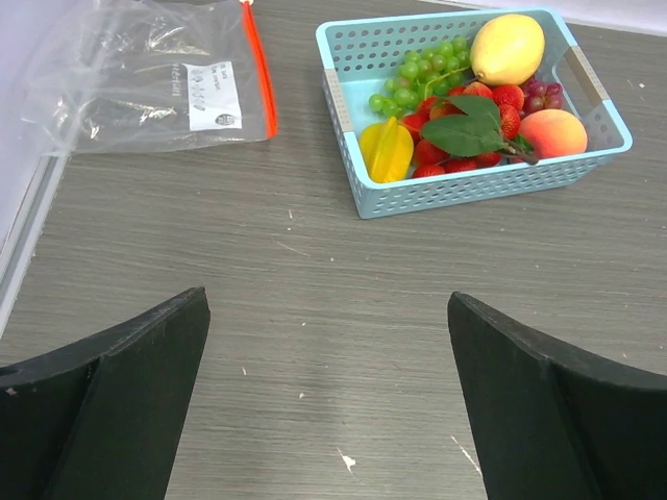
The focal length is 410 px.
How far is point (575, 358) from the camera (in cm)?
8.5
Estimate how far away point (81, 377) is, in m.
0.074
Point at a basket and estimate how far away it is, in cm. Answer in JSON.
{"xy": [362, 51], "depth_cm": 47.0}
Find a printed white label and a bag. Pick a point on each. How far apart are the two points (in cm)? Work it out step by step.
Printed white label: at (212, 83), depth ≈ 45.2 cm
Bag: at (130, 75), depth ≈ 47.9 cm
Offset in the image plane ≈ 10.7 cm
Depth offset = 47.9 - 45.2 = 2.7 cm
Total distance = √(offset in the image plane² + depth offset²) = √(10.7² + 2.7²) = 11.0 cm
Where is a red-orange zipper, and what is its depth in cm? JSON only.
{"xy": [248, 20], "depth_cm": 50.1}
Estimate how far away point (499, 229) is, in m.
0.455
